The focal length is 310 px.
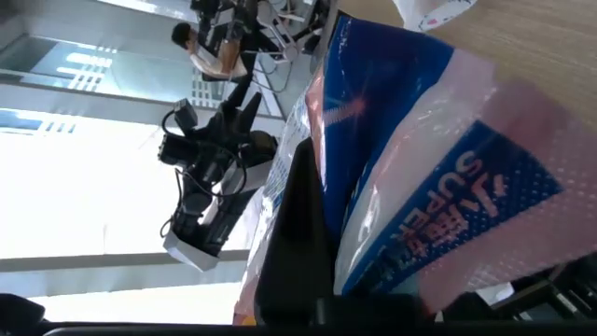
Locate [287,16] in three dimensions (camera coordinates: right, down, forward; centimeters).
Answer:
(-9.4, -136.0, 276.0)

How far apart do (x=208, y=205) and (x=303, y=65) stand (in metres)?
2.42

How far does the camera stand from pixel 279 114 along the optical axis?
326.2 centimetres

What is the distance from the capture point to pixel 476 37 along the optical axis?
1.406 ft

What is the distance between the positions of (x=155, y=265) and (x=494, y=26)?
1.96 m

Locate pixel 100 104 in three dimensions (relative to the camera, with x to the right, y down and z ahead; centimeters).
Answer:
(-190.3, -60.3, 292.1)

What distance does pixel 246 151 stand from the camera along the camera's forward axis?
0.59 meters

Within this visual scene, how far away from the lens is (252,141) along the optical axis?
23.57 inches

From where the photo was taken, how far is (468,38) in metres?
0.44

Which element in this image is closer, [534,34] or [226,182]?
[534,34]

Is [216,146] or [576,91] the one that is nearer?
[576,91]

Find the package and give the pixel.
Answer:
(438, 187)

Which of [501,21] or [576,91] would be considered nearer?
[576,91]

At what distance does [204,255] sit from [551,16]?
743 mm

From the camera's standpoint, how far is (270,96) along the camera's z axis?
3508mm

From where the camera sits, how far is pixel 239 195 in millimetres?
638

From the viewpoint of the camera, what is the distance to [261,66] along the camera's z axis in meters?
3.72

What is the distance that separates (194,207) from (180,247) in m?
0.12
